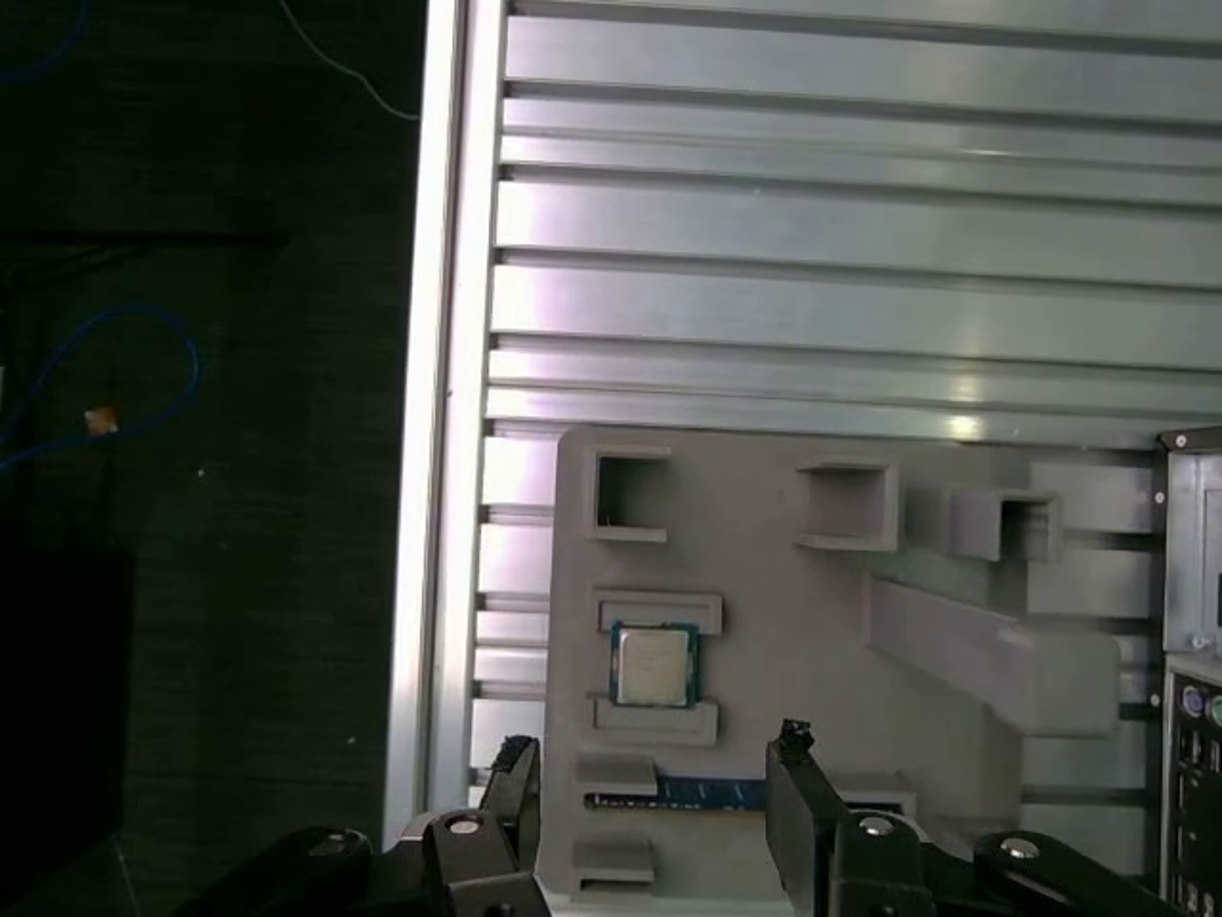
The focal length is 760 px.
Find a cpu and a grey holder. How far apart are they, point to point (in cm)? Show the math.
Cpu: at (652, 663), depth ≈ 32.7 cm
Grey holder: at (766, 593), depth ≈ 34.3 cm
Gap across the image ≈ 6.0 cm
Depth gap = 34.3 - 32.7 = 1.6 cm
Distance = √(gap across the image² + depth gap²) = √(6.0² + 1.6²) = 6.2 cm
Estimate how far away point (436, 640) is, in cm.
34.9
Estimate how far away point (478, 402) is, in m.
0.350
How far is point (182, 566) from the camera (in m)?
1.191
